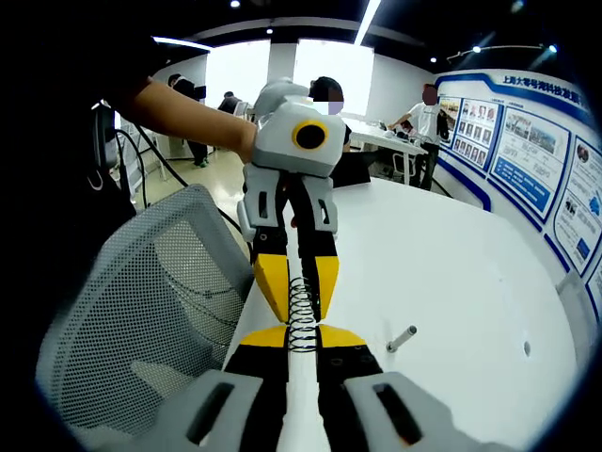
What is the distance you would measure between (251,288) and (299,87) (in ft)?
0.868

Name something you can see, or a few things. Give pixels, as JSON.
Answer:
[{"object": "spring", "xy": [301, 315]}]

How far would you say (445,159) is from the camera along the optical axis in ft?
9.597

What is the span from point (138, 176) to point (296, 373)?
6.780ft

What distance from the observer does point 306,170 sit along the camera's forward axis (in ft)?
0.578

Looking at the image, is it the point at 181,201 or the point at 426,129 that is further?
the point at 426,129

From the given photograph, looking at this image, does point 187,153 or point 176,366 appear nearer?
point 176,366

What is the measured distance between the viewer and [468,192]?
7.337 feet

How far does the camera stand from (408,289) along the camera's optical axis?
0.301 metres

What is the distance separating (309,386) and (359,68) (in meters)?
4.984

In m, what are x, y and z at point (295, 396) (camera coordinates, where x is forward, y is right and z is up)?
(0.164, -0.010, -0.181)

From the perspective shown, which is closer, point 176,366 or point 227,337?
point 176,366

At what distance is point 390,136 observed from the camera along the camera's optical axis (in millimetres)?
1951

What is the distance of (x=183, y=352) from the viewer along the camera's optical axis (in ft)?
0.616

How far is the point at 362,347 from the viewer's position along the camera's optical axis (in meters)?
0.075

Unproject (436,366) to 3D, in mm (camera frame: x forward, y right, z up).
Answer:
(185, 187, -189)

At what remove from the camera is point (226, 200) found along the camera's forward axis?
6.742 feet

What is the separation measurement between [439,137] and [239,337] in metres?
2.706
